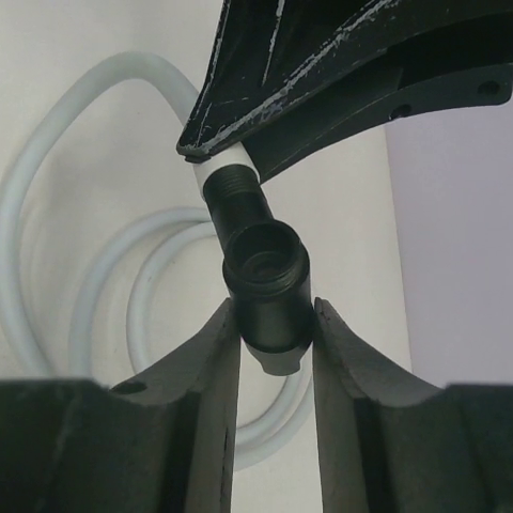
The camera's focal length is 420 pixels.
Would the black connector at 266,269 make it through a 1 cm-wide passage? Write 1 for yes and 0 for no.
0
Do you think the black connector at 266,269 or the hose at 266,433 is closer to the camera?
the black connector
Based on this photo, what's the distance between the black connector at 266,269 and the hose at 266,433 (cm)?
34.8 cm
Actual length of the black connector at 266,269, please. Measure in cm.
7.7 cm
